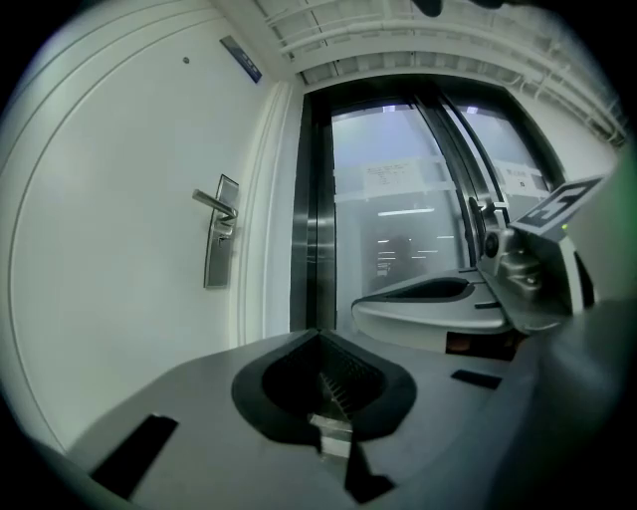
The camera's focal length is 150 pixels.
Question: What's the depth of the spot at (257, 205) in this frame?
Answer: The spot at (257, 205) sits about 469 mm away.

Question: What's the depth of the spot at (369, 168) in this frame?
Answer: The spot at (369, 168) sits about 743 mm away.

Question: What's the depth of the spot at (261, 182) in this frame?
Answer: The spot at (261, 182) sits about 484 mm away.

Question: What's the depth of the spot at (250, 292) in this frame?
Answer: The spot at (250, 292) sits about 427 mm away.

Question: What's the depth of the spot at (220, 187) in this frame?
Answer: The spot at (220, 187) sits about 366 mm away.

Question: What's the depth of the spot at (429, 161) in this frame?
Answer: The spot at (429, 161) sits about 624 mm away.

